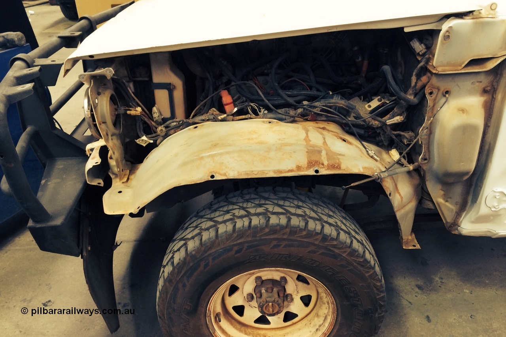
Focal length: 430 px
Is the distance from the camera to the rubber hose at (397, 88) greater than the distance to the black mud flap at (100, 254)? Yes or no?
no

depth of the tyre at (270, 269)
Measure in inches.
58.8 inches

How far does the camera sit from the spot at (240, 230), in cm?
139.2 centimetres

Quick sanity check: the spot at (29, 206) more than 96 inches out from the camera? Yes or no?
no

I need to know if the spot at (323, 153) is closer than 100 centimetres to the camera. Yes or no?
no

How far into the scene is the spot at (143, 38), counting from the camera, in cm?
140.8 centimetres

